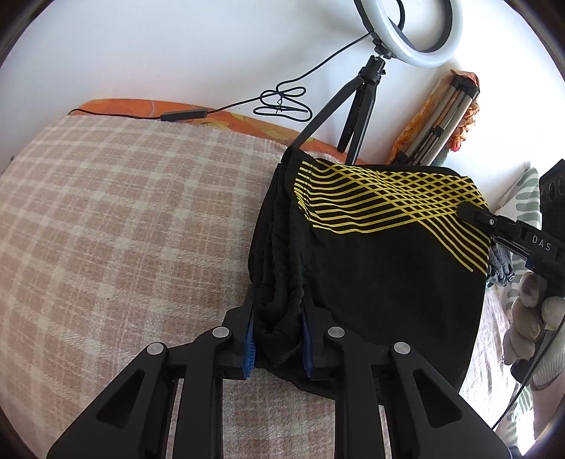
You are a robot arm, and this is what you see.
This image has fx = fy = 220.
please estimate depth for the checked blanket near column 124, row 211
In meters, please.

0.146 m

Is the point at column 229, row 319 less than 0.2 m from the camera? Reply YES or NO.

YES

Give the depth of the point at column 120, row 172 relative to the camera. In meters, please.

0.168 m

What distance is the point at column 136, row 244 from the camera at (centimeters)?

13.6 cm

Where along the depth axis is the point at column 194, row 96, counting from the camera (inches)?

11.9 in

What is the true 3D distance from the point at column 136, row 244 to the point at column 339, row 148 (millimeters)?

374 mm

